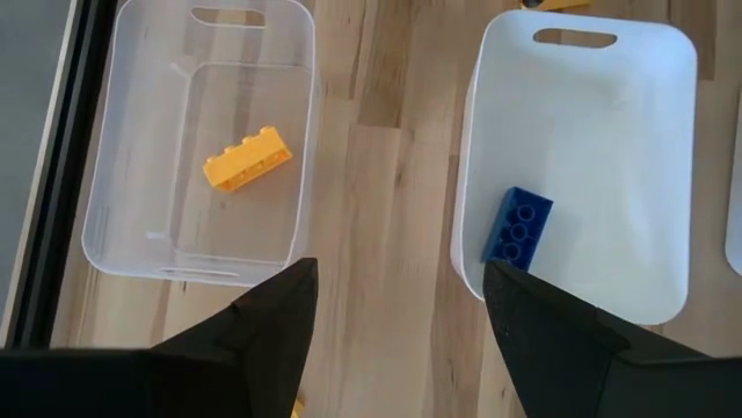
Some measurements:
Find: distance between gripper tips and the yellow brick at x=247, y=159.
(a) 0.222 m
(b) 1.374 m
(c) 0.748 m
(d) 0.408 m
a
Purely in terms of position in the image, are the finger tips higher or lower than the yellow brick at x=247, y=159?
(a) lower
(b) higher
a
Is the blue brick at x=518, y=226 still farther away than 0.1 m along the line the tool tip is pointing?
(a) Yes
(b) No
a
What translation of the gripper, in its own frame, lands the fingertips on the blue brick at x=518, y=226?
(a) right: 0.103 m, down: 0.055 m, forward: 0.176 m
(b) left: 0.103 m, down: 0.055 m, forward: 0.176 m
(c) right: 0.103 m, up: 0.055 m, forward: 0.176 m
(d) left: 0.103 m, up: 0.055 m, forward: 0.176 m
a
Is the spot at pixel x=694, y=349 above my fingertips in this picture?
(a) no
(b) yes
a
